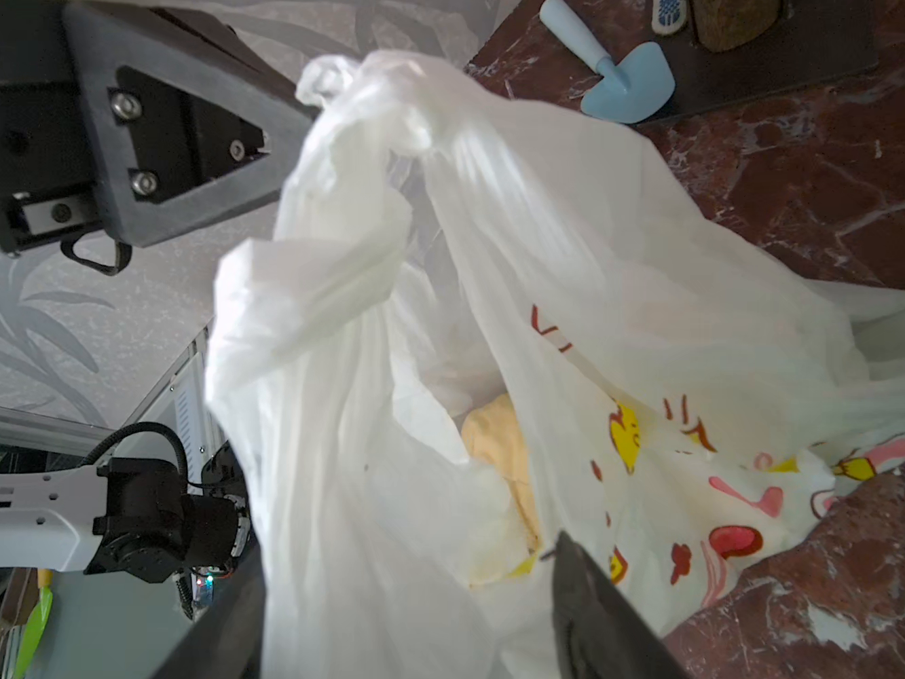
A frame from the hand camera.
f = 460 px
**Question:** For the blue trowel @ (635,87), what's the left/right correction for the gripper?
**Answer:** 18.9 cm to the right

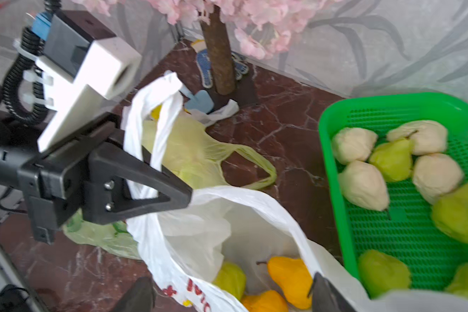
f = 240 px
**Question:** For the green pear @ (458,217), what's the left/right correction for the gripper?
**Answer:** 35.2 cm to the right

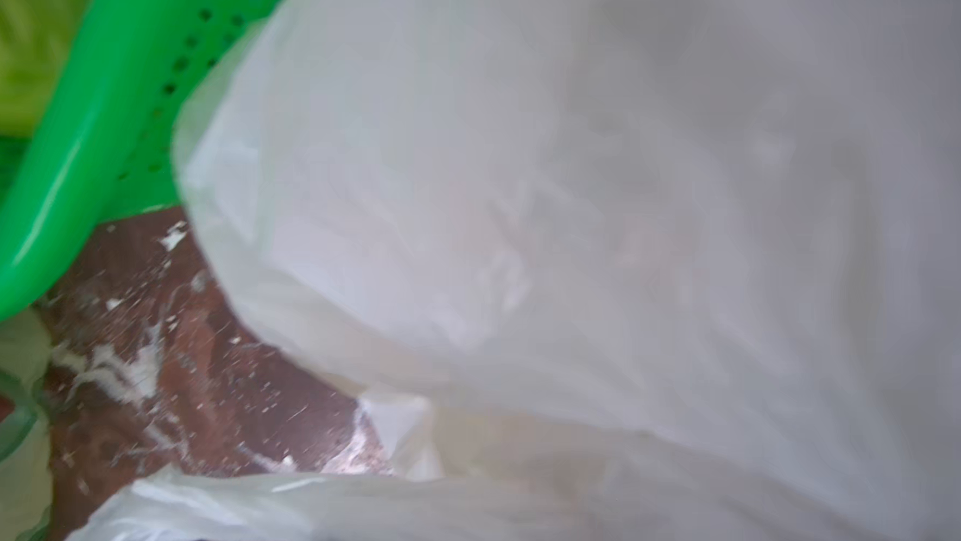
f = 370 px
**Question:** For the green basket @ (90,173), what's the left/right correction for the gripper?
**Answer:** 8.4 cm to the left

